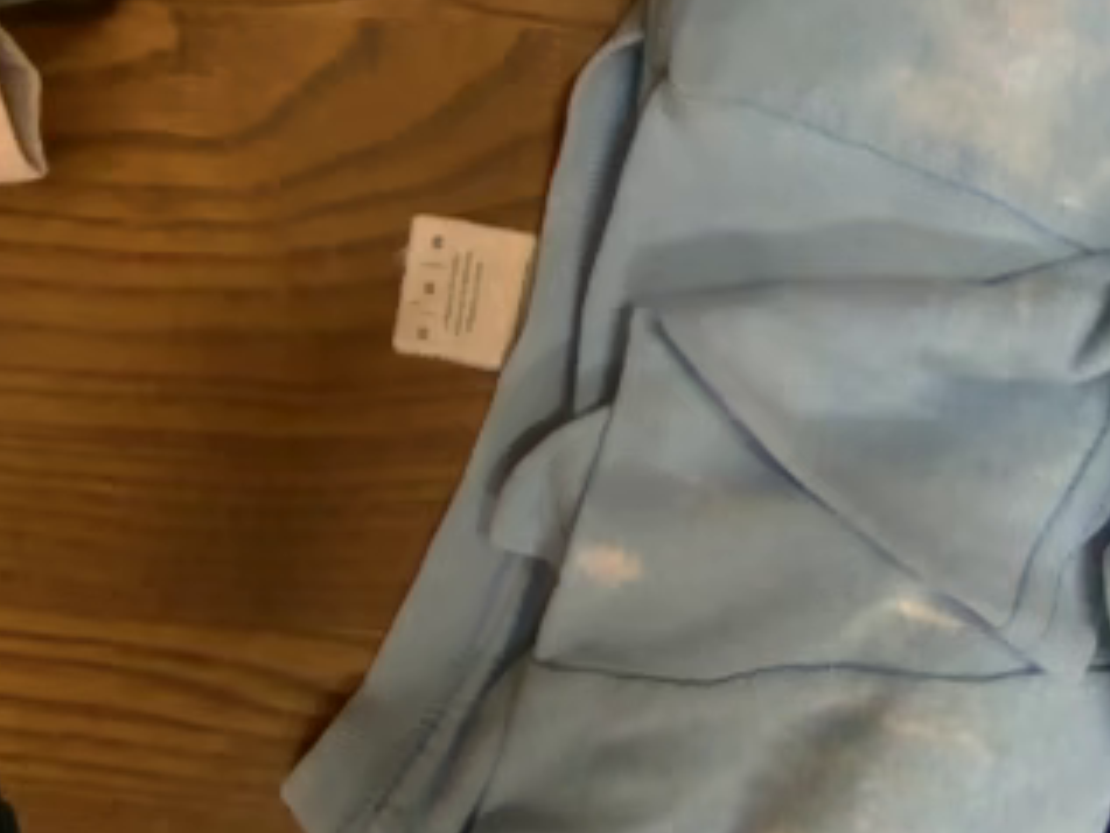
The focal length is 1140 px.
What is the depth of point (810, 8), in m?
0.204
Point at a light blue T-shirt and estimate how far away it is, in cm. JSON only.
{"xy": [1076, 467], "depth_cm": 19.6}
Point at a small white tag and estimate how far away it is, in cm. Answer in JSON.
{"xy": [463, 257], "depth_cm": 21.7}
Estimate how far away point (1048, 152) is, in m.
0.206
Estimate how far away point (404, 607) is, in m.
0.229
